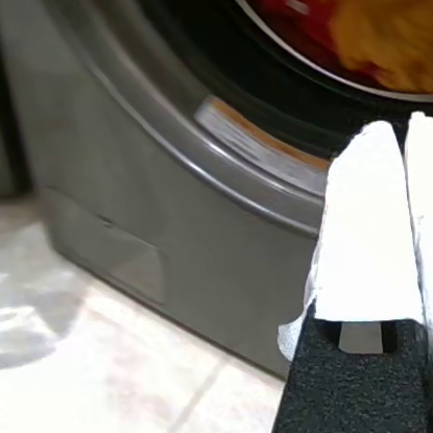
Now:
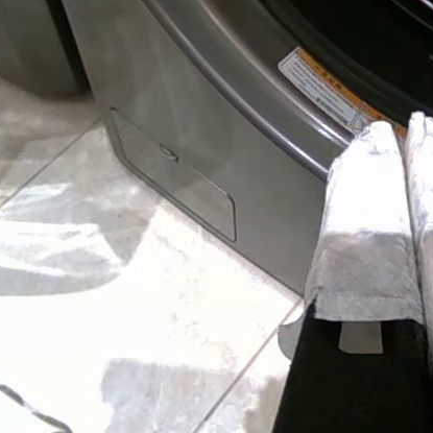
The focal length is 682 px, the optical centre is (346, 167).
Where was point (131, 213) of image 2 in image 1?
[67, 294]
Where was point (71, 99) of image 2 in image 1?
[9, 201]
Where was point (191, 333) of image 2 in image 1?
[126, 395]
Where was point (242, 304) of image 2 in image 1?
[174, 364]
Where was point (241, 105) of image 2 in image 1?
[169, 151]
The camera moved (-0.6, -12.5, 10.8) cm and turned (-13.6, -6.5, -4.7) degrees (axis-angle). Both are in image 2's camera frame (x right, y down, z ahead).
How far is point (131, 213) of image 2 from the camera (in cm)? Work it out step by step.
Same point in image 1: (67, 294)
Lens distortion: small
Without the rotation = (67, 294) rotated by (13.6, 6.5, 4.7) degrees = (154, 110)
Disparity in y = 110 − 213 = -103 px
Pixels from centre = 110 − 167 = -57 px
Depth = (focal length × move down − pixels from centre × move ahead) / disparity = (682 × (-12.5) − (-57) × 10.8) / (-103) = (-8525 − (-615.6)) / (-103) = -7909.4 / (-103) = 76.8 cm
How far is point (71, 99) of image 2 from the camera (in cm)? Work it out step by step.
Same point in image 1: (9, 201)
Lens distortion: small
Without the rotation = (9, 201) rotated by (13.6, 6.5, 4.7) degrees = (100, 16)
Disparity in y = 16 − 99 = -83 px
Pixels from centre = 16 − 167 = -151 px
Depth = (focal length × move down − pixels from centre × move ahead) / disparity = (682 × (-12.5) − (-151) × 10.8) / (-83) = (-8525 − (-1630.8)) / (-83) = -6894.2 / (-83) = 83.1 cm
